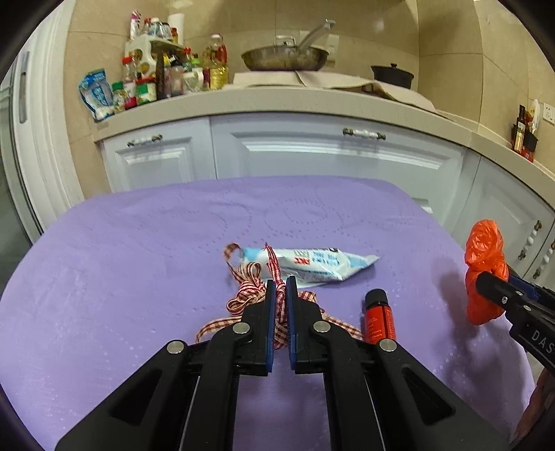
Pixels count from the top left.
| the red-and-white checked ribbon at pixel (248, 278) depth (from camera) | 15.9 cm. |
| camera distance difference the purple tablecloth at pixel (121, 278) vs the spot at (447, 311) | 3.1 cm. |
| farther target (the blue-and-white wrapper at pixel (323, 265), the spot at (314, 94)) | The spot at (314, 94). |
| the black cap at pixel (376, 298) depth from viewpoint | 15.5 cm. |
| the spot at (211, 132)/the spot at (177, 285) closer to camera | The spot at (177, 285). |
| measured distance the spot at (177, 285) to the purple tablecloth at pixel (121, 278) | 7.4 cm. |
